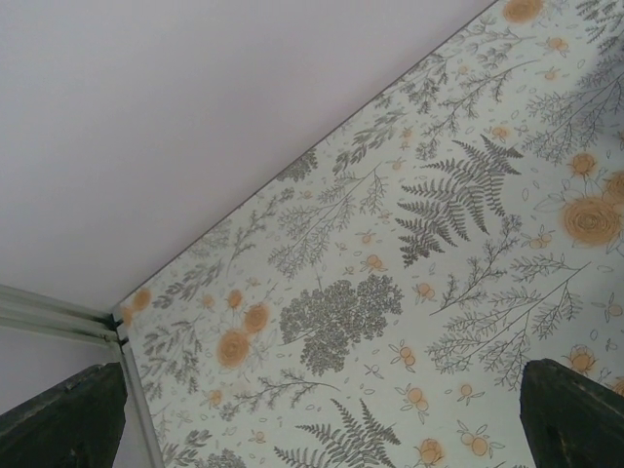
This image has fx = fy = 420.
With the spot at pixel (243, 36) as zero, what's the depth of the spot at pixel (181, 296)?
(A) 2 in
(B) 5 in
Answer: (B) 5 in
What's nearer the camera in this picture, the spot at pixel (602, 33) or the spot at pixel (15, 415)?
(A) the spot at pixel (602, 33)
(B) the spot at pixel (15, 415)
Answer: (B) the spot at pixel (15, 415)
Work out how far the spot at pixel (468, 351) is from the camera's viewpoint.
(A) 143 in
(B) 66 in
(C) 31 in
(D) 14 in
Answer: (D) 14 in
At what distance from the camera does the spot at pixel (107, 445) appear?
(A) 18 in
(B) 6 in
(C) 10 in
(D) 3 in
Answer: (D) 3 in
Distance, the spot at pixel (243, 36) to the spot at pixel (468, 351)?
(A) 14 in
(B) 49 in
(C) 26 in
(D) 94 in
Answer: (A) 14 in
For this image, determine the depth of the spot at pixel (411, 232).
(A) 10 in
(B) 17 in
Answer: (B) 17 in
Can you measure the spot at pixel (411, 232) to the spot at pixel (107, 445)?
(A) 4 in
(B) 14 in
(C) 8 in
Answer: (B) 14 in
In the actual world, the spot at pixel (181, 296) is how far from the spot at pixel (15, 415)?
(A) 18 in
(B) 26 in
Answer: (A) 18 in
